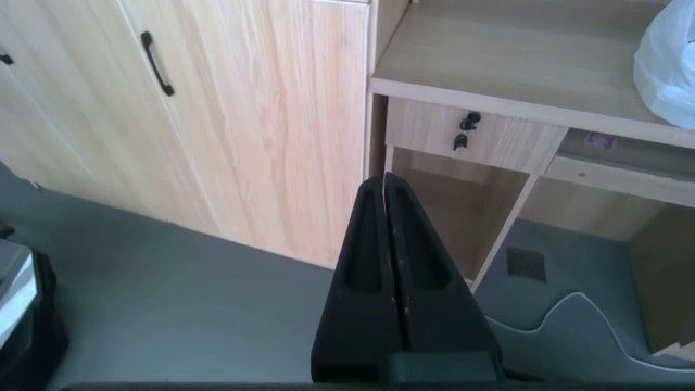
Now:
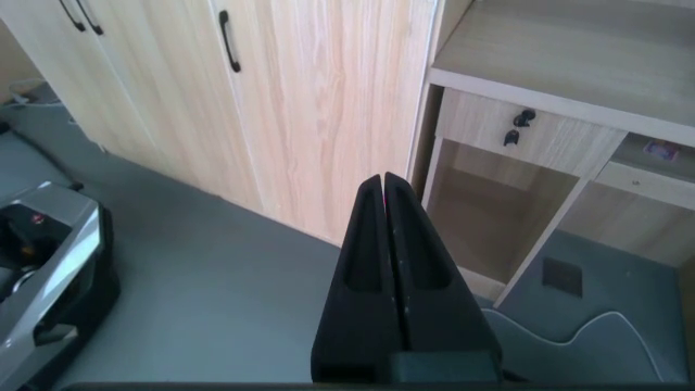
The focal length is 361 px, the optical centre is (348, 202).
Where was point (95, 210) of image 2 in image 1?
[28, 257]
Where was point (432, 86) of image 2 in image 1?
[376, 96]
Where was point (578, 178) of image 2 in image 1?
[528, 174]
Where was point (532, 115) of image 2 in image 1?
[477, 118]
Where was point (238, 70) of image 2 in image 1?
[171, 93]
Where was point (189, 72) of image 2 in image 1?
[118, 97]
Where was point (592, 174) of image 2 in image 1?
[541, 169]
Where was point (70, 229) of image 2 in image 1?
[1, 283]
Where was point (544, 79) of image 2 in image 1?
[485, 81]
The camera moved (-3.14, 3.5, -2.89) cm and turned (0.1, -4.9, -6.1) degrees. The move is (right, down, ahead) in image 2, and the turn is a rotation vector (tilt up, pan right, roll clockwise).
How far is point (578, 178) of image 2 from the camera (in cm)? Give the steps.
Match in image 1: (528, 174)
Lens distortion: small
With the camera's turn undone = (528, 174) rotated by (-0.1, 4.9, 6.1) degrees = (570, 195)
Disparity in y = 195 - 178 = 17 px
Pixels from centre = 195 - 202 = -7 px
Depth = (focal length * move down - pixels from centre * move ahead) / disparity = (361 * 3.5 - (-7) * (-2.89)) / 17 = (1263.5 - 20.23) / 17 = 1243.27 / 17 = 73.1 cm
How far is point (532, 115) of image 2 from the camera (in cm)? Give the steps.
Match in image 1: (477, 118)
Lens distortion: small
With the camera's turn undone = (477, 118) rotated by (-0.1, 4.9, 6.1) degrees = (522, 132)
Disparity in y = 132 - 115 = 17 px
Pixels from centre = 132 - 202 = -70 px
Depth = (focal length * move down - pixels from centre * move ahead) / disparity = (361 * 3.5 - (-70) * (-2.89)) / 17 = (1263.5 - 202.3) / 17 = 1061.2 / 17 = 62.4 cm
